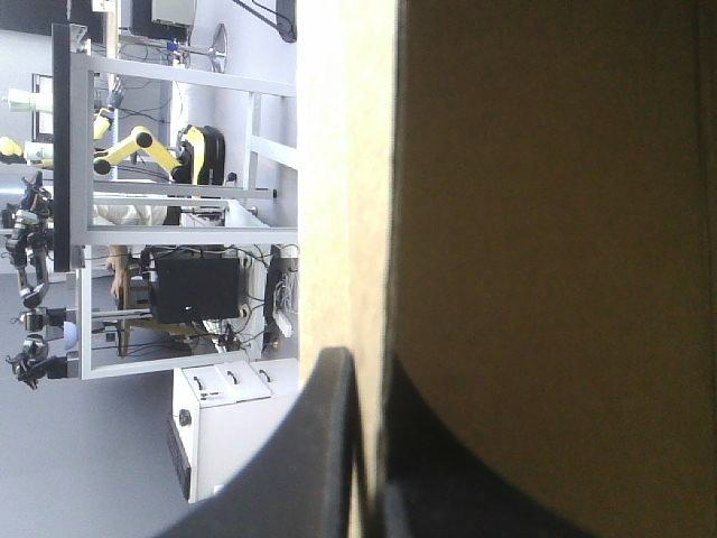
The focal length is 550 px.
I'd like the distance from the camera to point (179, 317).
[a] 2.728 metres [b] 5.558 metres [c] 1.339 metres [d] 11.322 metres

a

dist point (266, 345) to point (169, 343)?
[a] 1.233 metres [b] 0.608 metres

b

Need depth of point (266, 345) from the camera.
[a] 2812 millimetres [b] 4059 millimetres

a

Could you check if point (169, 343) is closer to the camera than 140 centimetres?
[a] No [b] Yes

a

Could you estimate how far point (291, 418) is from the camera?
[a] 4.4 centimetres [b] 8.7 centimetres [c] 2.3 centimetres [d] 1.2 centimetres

b

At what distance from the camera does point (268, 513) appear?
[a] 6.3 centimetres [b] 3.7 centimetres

a

